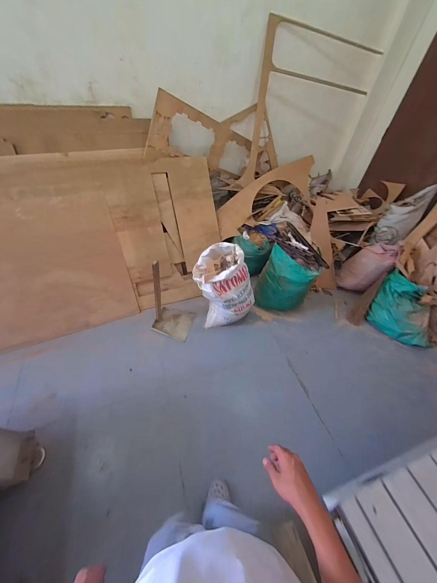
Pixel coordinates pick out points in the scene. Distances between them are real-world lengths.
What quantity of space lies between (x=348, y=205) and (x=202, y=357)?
88.15 inches

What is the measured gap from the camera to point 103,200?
1775 millimetres

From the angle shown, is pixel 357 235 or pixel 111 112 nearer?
pixel 111 112

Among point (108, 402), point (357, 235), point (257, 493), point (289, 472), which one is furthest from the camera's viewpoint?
point (357, 235)

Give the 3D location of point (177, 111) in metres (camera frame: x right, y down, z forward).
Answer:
(-0.310, -1.365, 1.686)

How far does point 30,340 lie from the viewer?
1.780 meters

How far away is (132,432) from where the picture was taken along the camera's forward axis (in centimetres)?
134.3

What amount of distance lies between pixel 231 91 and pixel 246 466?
9.025ft

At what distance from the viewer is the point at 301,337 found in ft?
6.275

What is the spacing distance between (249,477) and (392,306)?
169.8cm

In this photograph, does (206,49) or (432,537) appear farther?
(206,49)

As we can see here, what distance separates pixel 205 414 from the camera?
4.461 feet

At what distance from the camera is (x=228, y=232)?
2.132 m

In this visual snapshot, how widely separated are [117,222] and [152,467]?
1.725m

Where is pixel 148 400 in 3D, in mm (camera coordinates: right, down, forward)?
(-457, 708, 1449)

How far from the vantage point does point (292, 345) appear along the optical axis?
1.907 metres

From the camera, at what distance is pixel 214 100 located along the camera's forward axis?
76.79 inches

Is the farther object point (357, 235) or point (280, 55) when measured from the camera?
point (357, 235)

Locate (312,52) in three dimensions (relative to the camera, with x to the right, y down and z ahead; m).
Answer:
(0.803, -2.029, 1.891)

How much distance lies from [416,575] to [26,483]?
1.579m

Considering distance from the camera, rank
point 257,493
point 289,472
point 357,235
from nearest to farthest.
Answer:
point 289,472 → point 257,493 → point 357,235

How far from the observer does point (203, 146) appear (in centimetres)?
203.5

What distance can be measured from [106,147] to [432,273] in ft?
9.824
